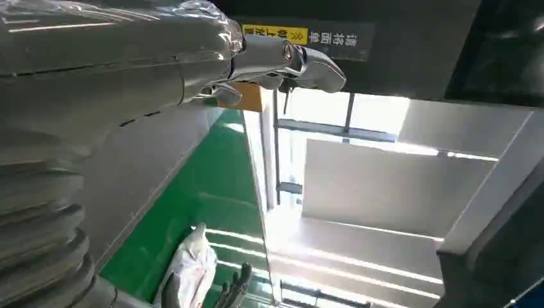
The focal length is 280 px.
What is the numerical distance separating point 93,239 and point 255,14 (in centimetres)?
35.5

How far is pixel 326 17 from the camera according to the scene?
353mm

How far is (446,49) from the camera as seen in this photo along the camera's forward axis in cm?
33.9

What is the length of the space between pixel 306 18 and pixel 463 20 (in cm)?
18.4

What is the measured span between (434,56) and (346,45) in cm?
11.2

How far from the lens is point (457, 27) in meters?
0.321

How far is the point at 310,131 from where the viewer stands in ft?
8.282

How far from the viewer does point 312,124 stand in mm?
2552

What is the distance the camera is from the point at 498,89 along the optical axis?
1.155 feet

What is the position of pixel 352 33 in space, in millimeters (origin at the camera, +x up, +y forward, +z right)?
(159, 357, 99)

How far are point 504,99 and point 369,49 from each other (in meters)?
0.190

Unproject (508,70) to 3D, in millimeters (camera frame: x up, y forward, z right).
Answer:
(105, 335, 286)

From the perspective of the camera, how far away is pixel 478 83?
353 millimetres

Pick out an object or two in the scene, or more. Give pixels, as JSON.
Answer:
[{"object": "parcel", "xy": [190, 270]}]

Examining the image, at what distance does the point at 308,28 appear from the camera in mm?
366
